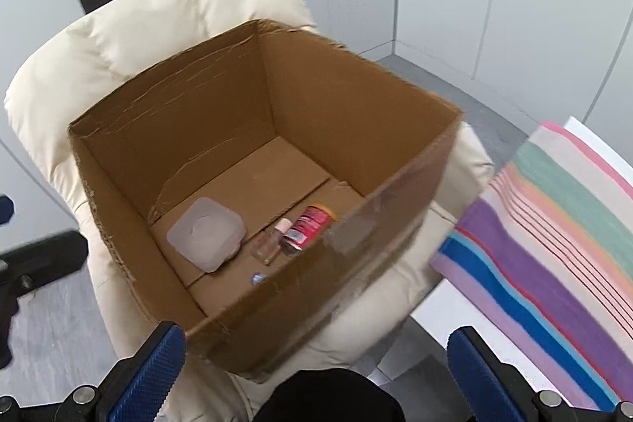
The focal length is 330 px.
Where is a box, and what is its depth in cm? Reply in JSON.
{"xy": [263, 119], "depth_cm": 48.8}
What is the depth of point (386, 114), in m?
0.307
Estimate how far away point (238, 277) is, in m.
0.404
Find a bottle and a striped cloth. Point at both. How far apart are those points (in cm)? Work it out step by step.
Bottle: at (266, 247), depth ≈ 42.4 cm
Striped cloth: at (543, 252), depth ≈ 34.6 cm
Offset in the image plane ≈ 35.2 cm
Depth offset = 42.4 - 34.6 = 7.8 cm
Straight-line distance = √(offset in the image plane² + depth offset²) = √(35.2² + 7.8²) = 36.1 cm
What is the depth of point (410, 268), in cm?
41.3
